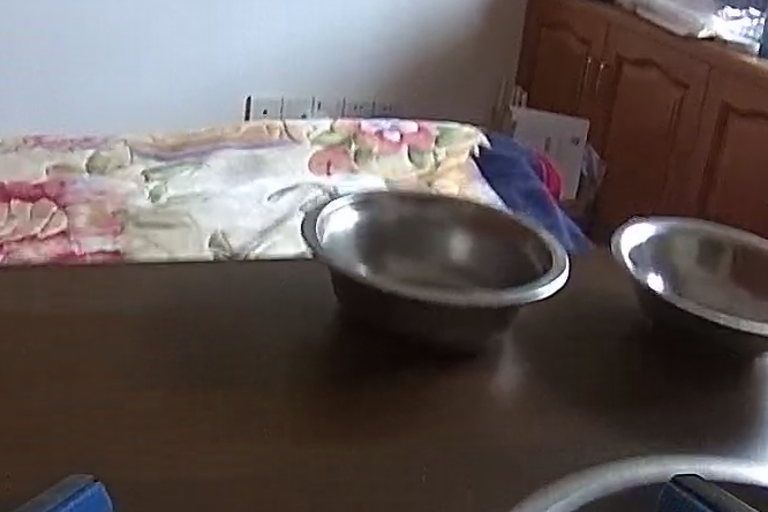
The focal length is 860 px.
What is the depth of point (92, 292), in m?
0.41
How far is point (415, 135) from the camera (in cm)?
148.9
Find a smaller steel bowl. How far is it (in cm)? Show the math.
Position in the image: (436, 294)
Endpoints: (302, 233), (545, 298)
Apparent size = √((545 − 302)² + (298 − 233)²) = 252 px
Real size ≈ 11.8 cm
Depth = focal length × real size / apparent size = 860 × 11.8 / 252 = 40.3 cm
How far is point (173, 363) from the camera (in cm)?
36.9
